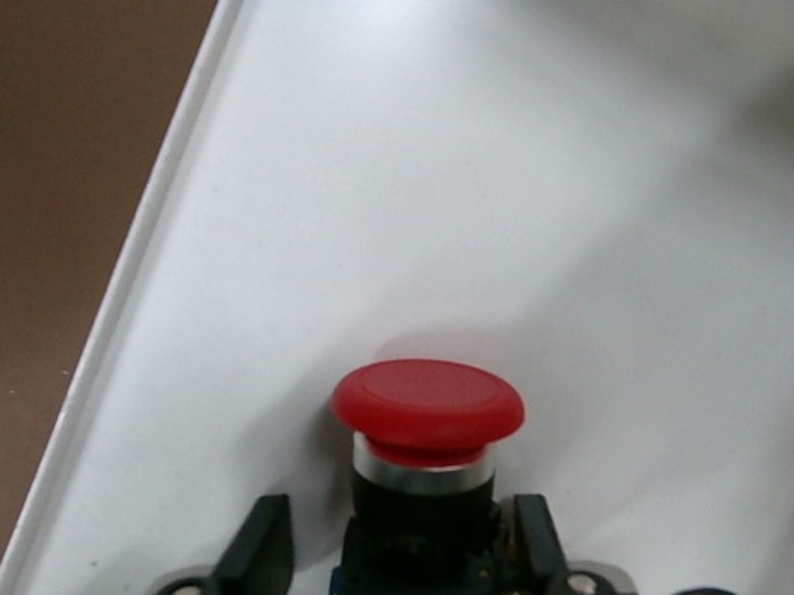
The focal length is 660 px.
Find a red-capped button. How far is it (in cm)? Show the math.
Pixel: (425, 412)
Endpoints: (334, 412), (522, 412)
Size in pixels = 522 - 334 = 188 px
Physical size: about 3.7 cm
Distance = focal length * physical size / size in pixels = 660 * 3.7 / 188 = 13.0 cm
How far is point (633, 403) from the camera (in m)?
0.15
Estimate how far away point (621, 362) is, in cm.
15.3
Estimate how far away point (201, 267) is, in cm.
14.0
